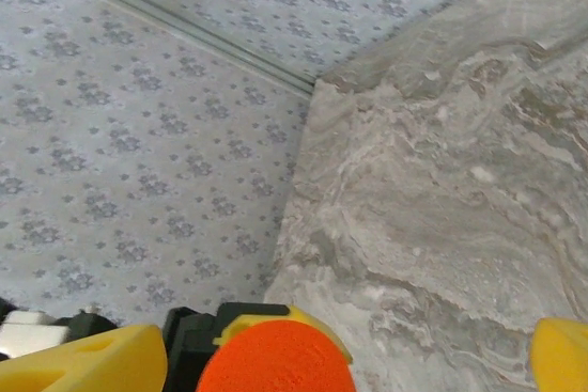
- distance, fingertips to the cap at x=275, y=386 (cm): 5.2
